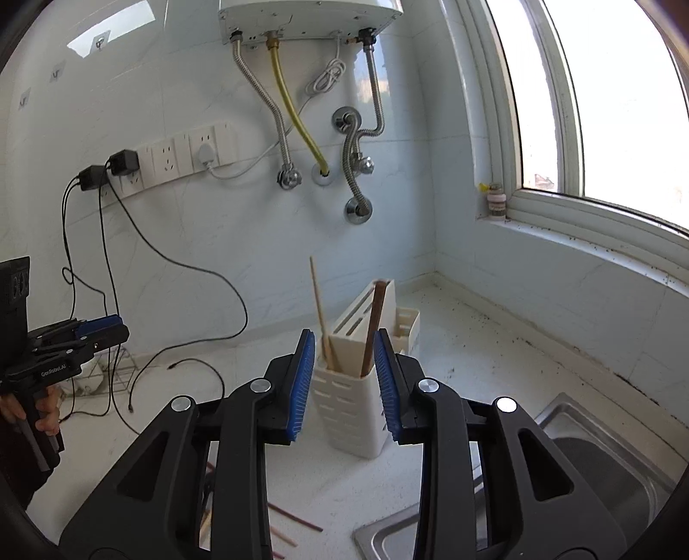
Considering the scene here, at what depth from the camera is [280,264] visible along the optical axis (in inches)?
22.40

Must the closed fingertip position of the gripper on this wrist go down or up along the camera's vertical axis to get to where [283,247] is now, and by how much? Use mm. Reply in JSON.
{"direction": "up", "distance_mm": 89}

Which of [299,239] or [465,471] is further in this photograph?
[299,239]

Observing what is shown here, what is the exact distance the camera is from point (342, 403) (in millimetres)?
254

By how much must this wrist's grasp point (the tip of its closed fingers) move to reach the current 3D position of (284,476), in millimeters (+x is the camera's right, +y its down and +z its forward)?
(-79, 240, 145)

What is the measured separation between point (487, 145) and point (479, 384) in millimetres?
491

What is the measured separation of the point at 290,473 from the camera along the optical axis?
0.28 m

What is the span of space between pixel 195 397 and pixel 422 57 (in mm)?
925

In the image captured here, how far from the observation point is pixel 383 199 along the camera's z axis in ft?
1.97

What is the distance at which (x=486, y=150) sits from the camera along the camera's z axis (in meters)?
0.48

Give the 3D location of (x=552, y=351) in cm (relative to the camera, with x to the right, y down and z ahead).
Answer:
(40.1, 15.2, 37.0)

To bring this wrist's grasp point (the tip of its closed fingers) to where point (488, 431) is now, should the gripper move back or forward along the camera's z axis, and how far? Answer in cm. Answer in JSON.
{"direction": "back", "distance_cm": 6.6}

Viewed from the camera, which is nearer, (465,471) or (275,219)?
(465,471)

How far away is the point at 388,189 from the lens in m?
0.60

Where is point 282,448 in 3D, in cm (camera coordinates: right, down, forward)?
(-8.9, 25.9, 32.1)

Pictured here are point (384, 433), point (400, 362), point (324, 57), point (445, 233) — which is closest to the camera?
point (400, 362)

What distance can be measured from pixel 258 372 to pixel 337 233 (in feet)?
1.14

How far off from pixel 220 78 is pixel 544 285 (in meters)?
0.75

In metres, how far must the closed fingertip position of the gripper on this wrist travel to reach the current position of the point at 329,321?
0.53

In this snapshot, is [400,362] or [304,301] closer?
[400,362]

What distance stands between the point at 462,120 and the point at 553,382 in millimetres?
548

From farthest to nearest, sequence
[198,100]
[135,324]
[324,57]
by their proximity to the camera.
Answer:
1. [135,324]
2. [324,57]
3. [198,100]

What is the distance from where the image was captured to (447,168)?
0.56 metres

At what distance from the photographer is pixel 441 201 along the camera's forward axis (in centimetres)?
62.5

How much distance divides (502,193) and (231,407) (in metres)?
0.59

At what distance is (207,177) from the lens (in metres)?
0.46

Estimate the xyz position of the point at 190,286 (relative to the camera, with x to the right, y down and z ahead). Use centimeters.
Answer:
(-33.2, 3.2, 51.2)
